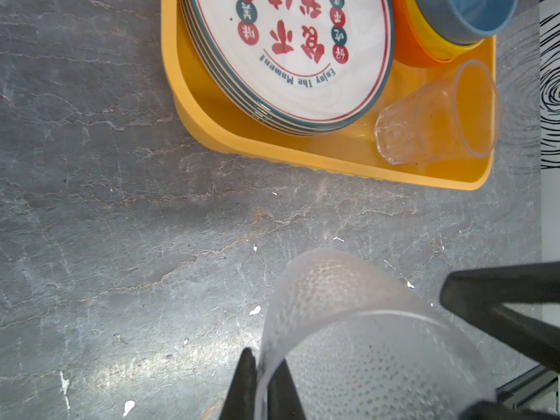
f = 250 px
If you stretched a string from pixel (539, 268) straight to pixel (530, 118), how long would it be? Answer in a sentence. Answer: The distance from pixel (539, 268) to pixel (530, 118) is 0.621 metres.
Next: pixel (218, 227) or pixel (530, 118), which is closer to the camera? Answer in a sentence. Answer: From the camera's viewpoint, the closer of pixel (218, 227) and pixel (530, 118) is pixel (218, 227).
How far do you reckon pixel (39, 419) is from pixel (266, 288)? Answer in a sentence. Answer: distance from pixel (39, 419) to pixel (266, 288) is roughly 0.179 metres
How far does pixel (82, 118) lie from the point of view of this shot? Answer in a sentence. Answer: Measured from the camera, pixel (82, 118) is 0.169 metres away.
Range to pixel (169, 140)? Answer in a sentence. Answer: In camera coordinates, pixel (169, 140) has a depth of 0.198 metres.
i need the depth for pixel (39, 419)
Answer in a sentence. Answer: Measured from the camera, pixel (39, 419) is 0.152 metres away.
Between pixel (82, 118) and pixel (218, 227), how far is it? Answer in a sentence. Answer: Measured point to point, pixel (218, 227) and pixel (82, 118) are 0.123 metres apart.
